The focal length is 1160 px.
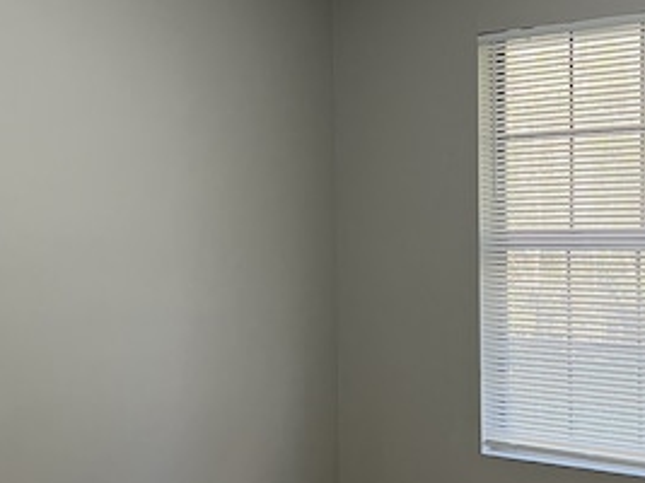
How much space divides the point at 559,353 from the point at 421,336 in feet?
1.81

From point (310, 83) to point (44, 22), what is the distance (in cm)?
115

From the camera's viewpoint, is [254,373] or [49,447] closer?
[49,447]

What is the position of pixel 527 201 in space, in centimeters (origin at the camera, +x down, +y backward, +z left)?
(-14, -397, -71)

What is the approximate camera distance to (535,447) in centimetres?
395

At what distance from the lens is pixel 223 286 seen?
407 cm

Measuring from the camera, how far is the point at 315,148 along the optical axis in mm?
4414

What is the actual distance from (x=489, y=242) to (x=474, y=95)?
0.52 m

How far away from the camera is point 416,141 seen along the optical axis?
4.22 meters

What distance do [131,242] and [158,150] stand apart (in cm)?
32

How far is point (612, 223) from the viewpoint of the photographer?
375 centimetres

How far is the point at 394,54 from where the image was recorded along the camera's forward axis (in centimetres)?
429

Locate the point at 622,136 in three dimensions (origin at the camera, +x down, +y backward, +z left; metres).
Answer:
(-0.34, -3.73, -0.97)

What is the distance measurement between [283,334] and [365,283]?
0.37 metres

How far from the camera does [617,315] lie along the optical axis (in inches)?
147

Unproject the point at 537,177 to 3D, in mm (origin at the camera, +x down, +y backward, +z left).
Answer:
(-219, -3946, -736)

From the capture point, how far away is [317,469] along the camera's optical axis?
14.5 ft

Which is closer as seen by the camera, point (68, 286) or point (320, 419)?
point (68, 286)

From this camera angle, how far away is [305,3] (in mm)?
4387

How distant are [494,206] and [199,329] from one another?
3.64ft
